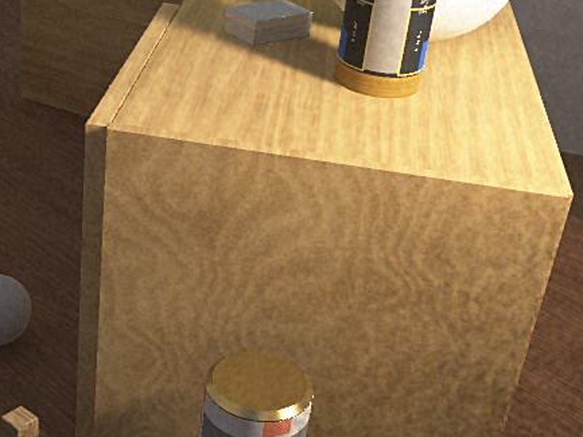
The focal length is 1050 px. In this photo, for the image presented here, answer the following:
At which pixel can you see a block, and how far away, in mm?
(268, 22), 769 mm

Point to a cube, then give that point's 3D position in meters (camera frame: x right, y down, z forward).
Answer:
[19,426], at (-0.189, 0.145, 0.719)

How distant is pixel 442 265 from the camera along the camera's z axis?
0.64 meters

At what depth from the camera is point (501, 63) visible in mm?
804

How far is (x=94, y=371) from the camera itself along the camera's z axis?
711mm

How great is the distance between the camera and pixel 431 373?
680mm

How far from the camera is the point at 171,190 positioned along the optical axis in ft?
2.07

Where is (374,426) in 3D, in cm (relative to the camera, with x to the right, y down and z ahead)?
(5.6, 14.0, 70.5)

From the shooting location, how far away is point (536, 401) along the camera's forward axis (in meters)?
0.85

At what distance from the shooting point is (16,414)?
2.394ft

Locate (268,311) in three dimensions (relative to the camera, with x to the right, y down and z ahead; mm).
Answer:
(-15, 59, 668)

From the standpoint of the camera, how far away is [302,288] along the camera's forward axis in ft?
2.16
